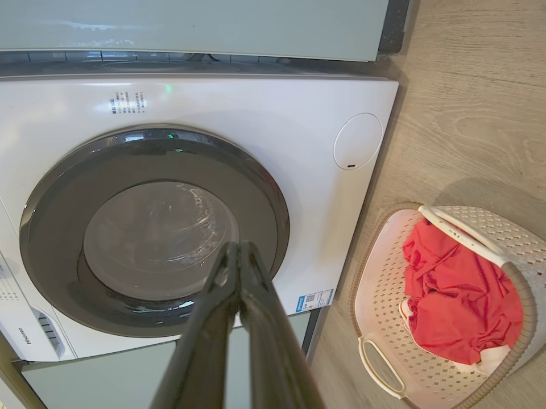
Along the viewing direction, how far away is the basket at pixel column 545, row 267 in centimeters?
31.7 cm
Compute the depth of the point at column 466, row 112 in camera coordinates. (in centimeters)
47.9 cm
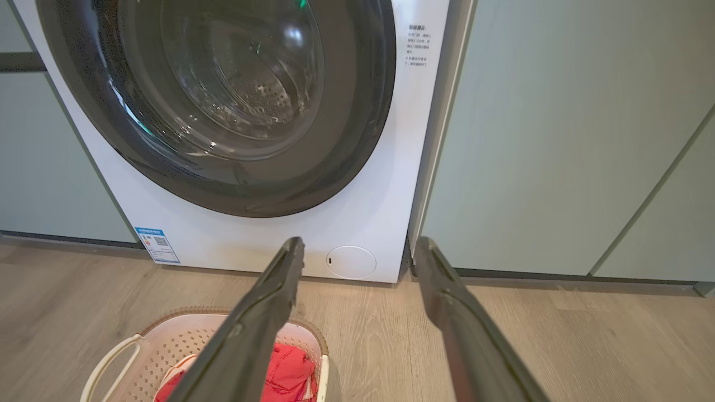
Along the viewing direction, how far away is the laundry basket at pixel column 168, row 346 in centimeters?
44.0 cm
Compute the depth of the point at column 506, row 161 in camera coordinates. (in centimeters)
47.2 cm
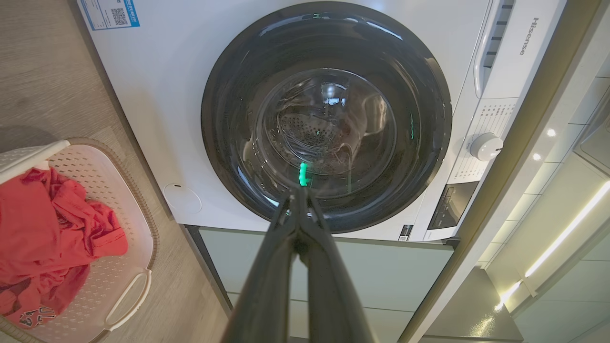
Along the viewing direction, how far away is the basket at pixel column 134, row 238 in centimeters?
46.3 cm
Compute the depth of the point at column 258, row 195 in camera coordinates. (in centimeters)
55.2 cm
